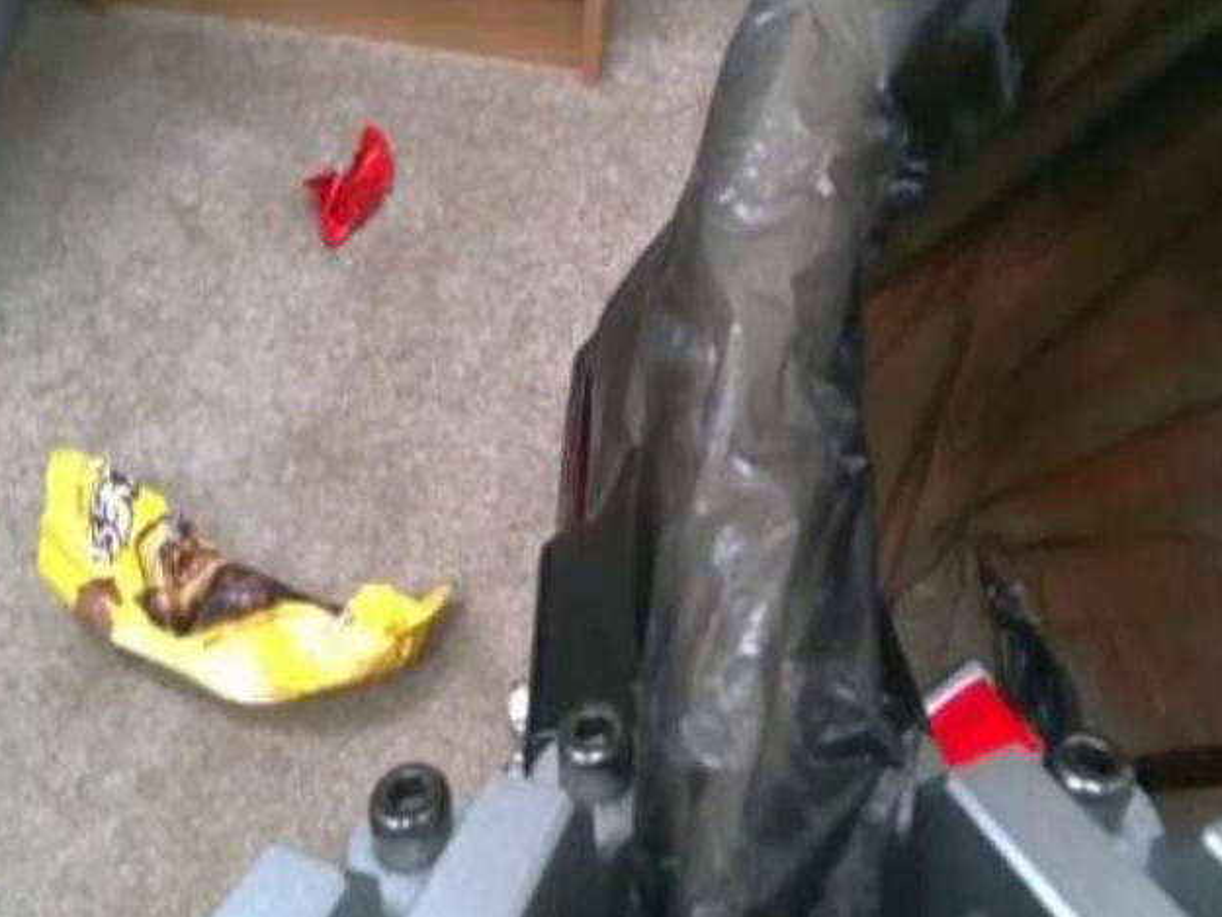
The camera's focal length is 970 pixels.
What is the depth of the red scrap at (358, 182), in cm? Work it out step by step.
Actual size ≈ 6.5 cm
Edges: (319, 218), (392, 151)
Size in pixels = sqrt((392 - 319)^2 + (218 - 151)^2) = 99 px
Distance = focal length * actual size / size in pixels = 970 * 6.5 / 99 = 63.7 cm
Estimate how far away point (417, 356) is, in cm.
57.1
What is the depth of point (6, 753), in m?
0.402
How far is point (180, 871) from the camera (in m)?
0.388
